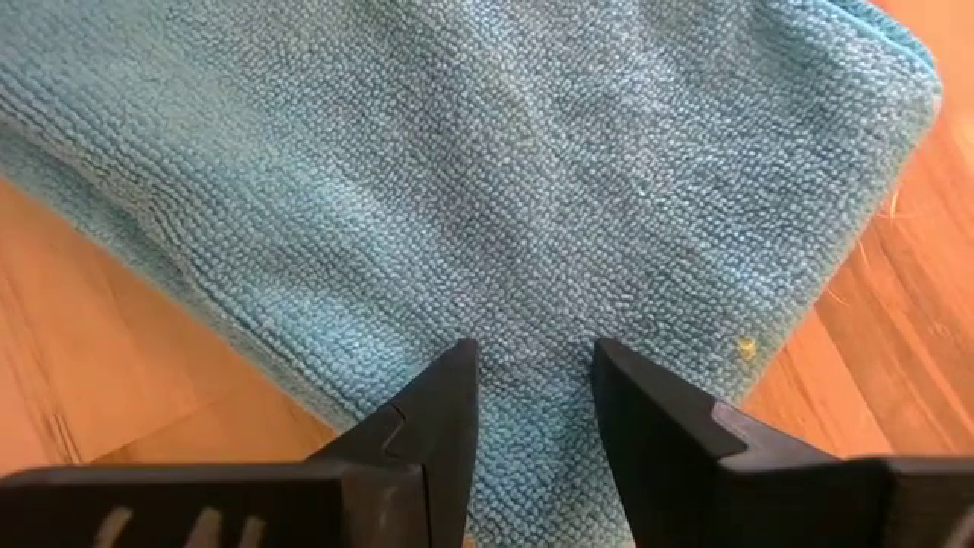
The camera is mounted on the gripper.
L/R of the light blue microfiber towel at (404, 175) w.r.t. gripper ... left
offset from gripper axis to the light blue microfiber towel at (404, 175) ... 32 mm left and 36 mm up
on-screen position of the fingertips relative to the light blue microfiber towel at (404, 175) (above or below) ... below
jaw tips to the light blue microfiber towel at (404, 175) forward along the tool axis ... 25 mm
